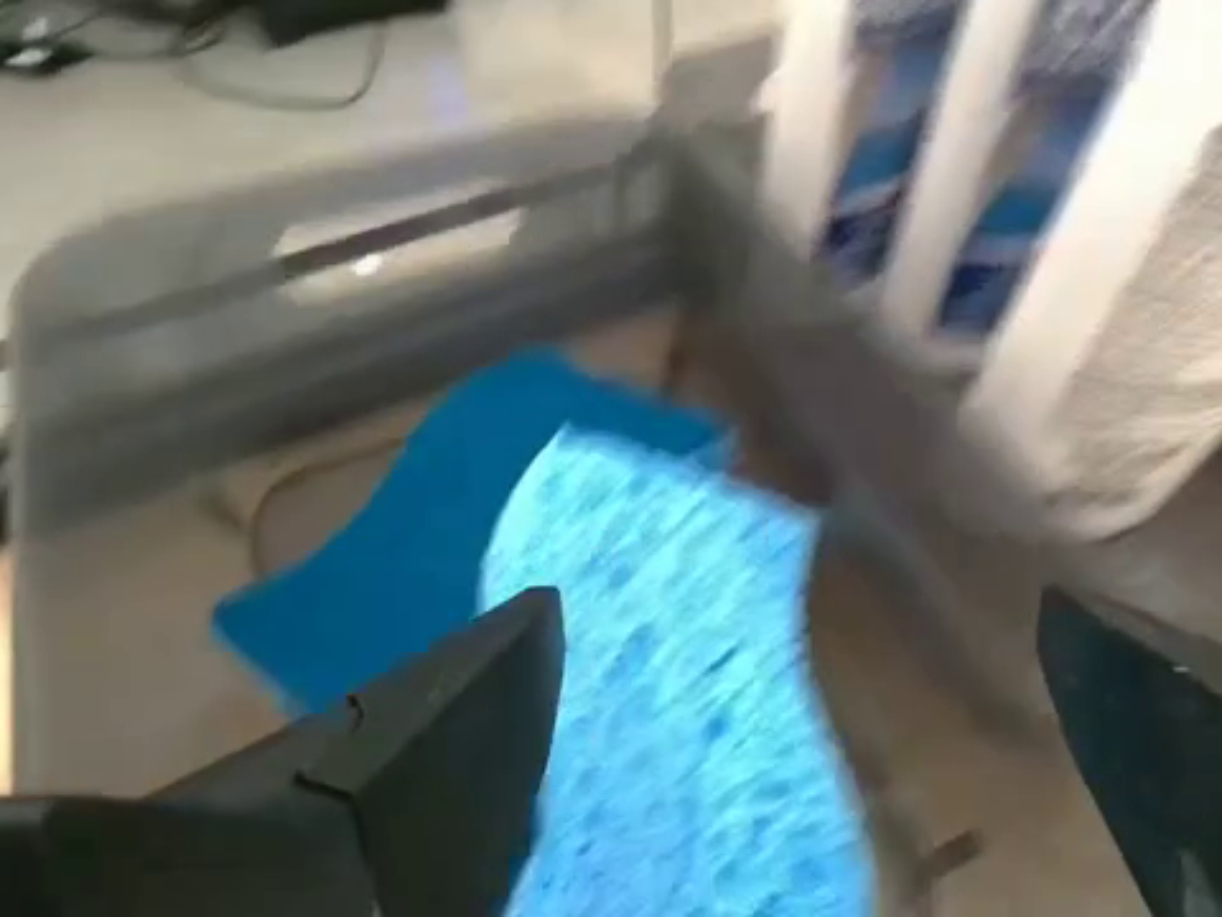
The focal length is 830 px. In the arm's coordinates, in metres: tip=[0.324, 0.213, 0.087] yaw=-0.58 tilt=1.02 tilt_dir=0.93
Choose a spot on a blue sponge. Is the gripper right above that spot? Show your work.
Blue sponge: at (660, 666)
Spot straight below the gripper: (743, 751)
Error right in the image ≈ -0.016 m
Error up in the image ≈ 0.016 m
Image right, in the arm's axes = (cos(yaw), sin(yaw)) = (cos(-0.58), sin(-0.58)) = (0.836, -0.548)
Image up, in the arm's axes = (-sin(yaw), cos(yaw)) = (0.548, 0.836)
Move = error right · image right + error up · image up = -0.016 · (0.836, -0.548) + 0.016 · (0.548, 0.836) = (-0.005, 0.022) m
Target = tip + move = (0.324, 0.213) + (-0.005, 0.022) = (0.319, 0.235) m
Distance to move = √((-0.005)² + 0.022²) = 0.023 m
Lined up (within 0.02 m)? 0.023 ≥ 0.02, so no
